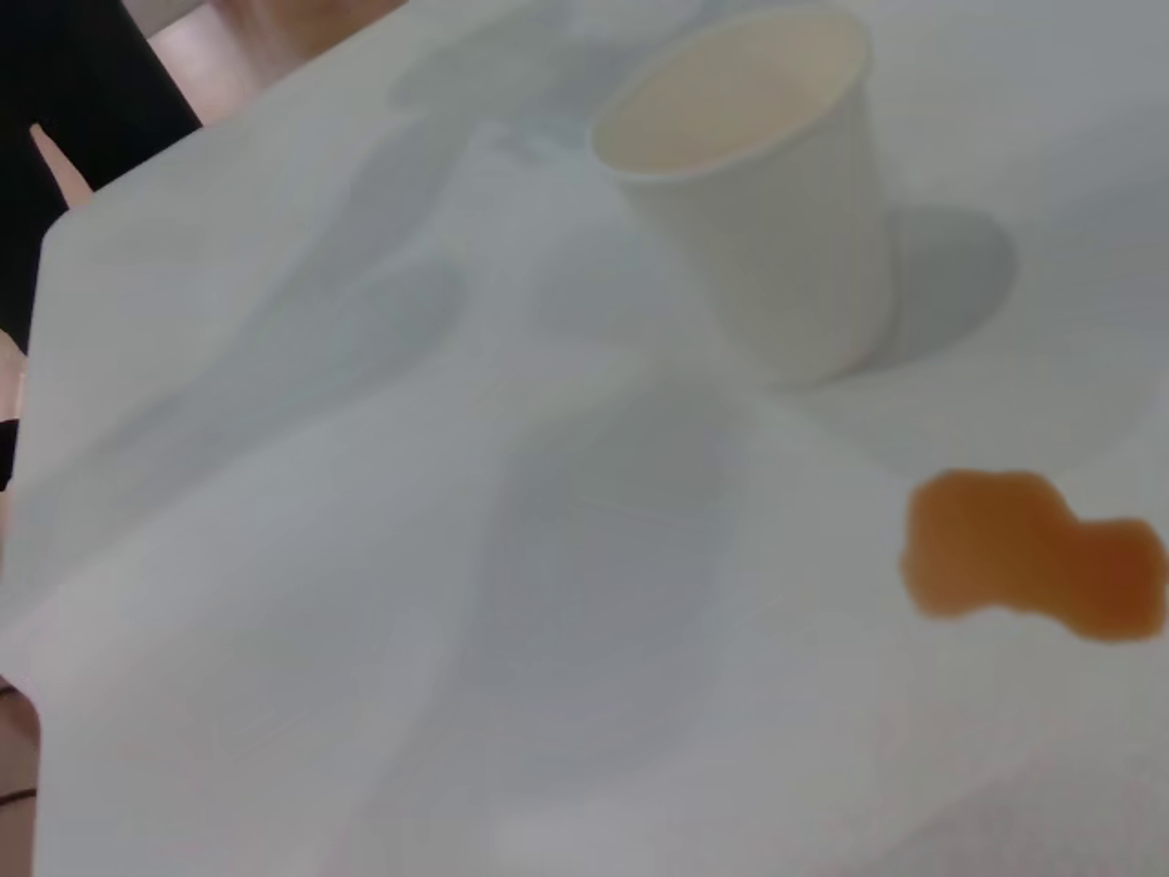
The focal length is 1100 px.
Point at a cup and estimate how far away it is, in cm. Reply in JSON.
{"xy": [720, 172], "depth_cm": 26.5}
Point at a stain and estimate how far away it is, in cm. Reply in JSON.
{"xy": [996, 538], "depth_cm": 25.9}
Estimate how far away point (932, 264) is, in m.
0.34
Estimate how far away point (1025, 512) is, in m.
0.26
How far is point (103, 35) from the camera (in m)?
1.04
